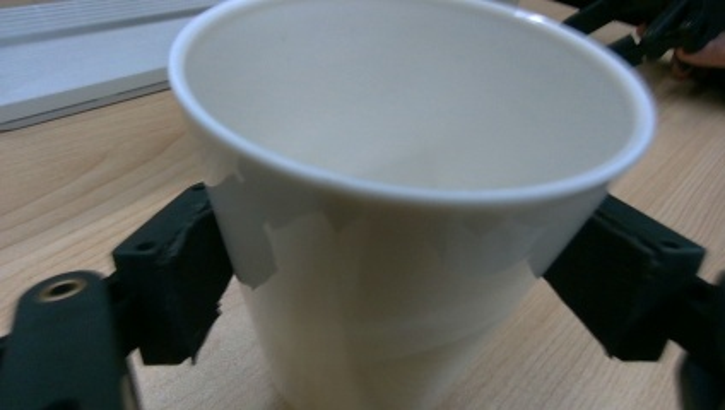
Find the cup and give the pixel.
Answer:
[411, 128]

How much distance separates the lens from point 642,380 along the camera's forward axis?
0.428 feet

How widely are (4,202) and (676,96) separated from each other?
45.2cm

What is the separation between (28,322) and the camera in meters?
0.06

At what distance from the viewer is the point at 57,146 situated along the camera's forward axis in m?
0.19

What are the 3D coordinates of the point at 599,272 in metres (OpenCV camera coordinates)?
(0.047, 0.013, 0.074)

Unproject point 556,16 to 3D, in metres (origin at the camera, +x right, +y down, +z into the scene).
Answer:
(0.235, -0.230, 0.447)

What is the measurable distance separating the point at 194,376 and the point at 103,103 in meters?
0.18

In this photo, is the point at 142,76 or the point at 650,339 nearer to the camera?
the point at 650,339

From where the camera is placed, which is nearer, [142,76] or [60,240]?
[60,240]

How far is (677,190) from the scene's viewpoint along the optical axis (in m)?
0.22

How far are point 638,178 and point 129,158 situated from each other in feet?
0.94

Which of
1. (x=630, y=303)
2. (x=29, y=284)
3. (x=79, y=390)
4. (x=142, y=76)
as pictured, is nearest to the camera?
(x=79, y=390)

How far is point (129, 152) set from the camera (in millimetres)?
193

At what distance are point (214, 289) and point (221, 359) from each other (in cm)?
5.7

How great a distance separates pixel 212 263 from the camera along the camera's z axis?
0.260 feet

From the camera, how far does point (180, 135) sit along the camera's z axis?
8.14 inches

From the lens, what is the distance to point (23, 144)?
191mm
